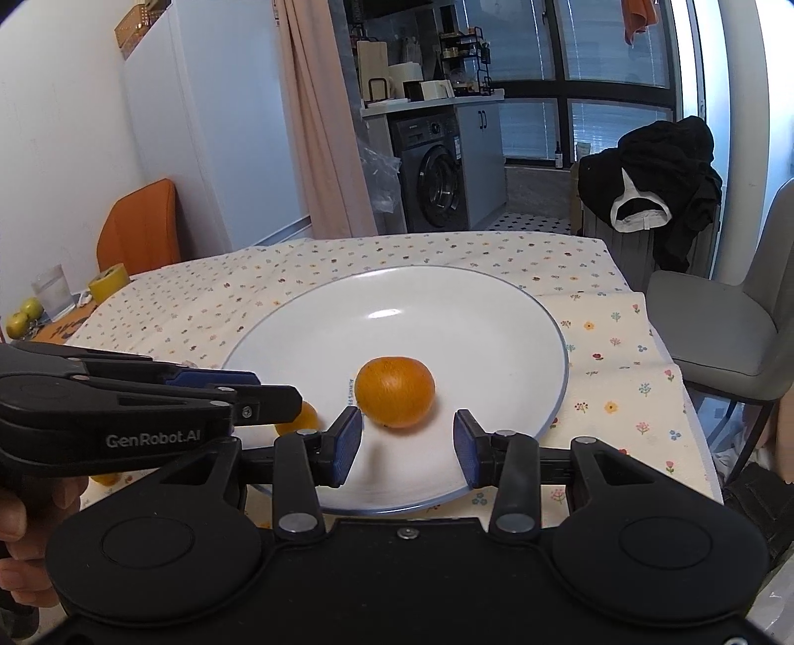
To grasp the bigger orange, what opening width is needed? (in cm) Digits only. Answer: 3.9
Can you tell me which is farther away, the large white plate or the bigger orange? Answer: large white plate
